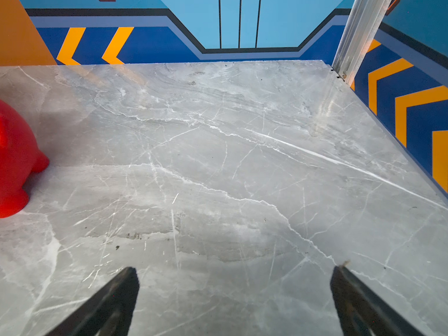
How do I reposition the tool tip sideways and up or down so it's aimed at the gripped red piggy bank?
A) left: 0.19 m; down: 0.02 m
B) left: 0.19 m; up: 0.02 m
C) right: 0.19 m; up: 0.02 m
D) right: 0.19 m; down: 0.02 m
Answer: B) left: 0.19 m; up: 0.02 m
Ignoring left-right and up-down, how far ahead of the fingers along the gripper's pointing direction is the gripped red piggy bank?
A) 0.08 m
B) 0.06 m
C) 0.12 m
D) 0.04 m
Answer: A) 0.08 m
